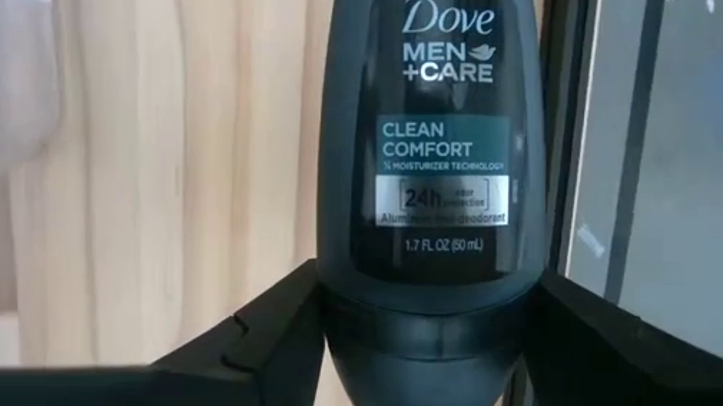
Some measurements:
What distance separates the grey deodorant stick at (430, 153) from the camera? Reply in plain English.
It's 8.2 centimeters away.
Give the depth of pixel (400, 228) relative to the camera. Reply in plain English.
It's roughly 8.4 centimeters from the lens.
does the camera sit more than 10 centimeters from pixel (90, 348)
(yes/no)
Yes
How far does the camera sit from pixel (159, 312)? Reply in plain English.
About 21.7 centimeters.
I'd like the distance from the camera to pixel (564, 109). Reply in plain English.
Estimated at 24.5 centimeters.
Depth of pixel (547, 350) from the viewer? Reply in plain English.
Around 8.4 centimeters.
